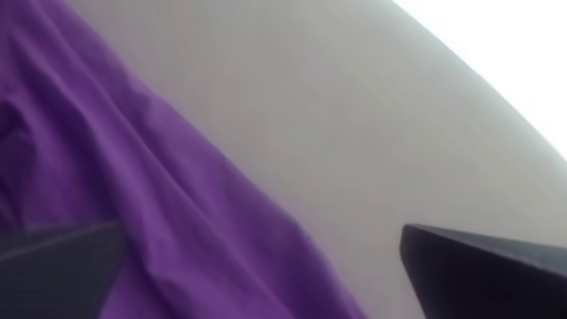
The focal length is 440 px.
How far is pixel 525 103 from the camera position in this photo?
1.274ft

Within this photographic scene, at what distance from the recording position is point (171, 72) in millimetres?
330

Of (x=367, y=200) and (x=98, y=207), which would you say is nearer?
(x=98, y=207)

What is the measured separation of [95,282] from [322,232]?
208 millimetres

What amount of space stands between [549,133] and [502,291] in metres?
0.354

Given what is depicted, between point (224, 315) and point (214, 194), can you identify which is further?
point (214, 194)

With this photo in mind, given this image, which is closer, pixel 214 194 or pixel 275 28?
pixel 214 194

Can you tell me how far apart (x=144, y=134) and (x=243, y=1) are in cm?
16.1

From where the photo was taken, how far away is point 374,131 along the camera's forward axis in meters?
0.321

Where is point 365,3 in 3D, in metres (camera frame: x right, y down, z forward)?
(0.076, -0.141, 0.379)

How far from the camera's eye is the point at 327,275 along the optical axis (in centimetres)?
25.7

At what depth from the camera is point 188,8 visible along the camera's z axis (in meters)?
0.360

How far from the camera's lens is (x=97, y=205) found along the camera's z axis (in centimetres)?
24.0

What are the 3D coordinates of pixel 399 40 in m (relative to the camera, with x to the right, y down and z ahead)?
(0.101, -0.101, 0.362)

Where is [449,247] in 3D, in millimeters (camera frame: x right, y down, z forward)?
(33, 18, 83)

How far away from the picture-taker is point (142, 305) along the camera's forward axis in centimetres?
23.7

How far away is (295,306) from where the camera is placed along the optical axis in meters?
0.253

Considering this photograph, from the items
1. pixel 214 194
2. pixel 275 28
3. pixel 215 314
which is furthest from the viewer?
pixel 275 28

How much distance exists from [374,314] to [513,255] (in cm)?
21.5

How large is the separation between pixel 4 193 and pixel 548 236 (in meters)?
0.391

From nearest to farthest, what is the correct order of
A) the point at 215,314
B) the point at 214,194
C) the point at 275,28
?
the point at 215,314 < the point at 214,194 < the point at 275,28

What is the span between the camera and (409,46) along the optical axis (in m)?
0.360

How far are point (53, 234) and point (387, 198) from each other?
0.251 metres
